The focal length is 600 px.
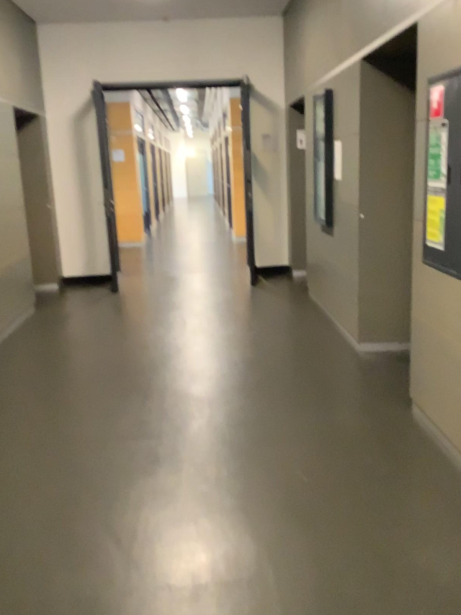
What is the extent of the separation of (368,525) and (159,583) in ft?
2.78

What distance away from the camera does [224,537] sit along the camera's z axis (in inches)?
94.0

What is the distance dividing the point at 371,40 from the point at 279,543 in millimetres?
2880

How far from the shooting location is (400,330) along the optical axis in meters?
4.44

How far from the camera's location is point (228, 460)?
9.84 ft

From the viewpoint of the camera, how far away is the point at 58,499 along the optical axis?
271cm

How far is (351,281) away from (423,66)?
6.09 feet

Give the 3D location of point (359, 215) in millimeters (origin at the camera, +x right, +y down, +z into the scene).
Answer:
(934, -662, 4323)

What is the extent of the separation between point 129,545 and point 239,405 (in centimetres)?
143

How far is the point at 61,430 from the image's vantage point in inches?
135

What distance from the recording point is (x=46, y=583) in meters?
2.18

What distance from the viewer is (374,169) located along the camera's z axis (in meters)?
4.23

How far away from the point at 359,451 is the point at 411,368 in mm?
670

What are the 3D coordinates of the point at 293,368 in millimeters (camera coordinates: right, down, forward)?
(451, 430, 4291)

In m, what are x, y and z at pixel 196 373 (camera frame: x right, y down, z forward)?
(-0.24, 0.47, 4.28)

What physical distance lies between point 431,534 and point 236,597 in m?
0.81

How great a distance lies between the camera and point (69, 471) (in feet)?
9.70

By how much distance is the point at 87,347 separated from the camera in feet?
16.3
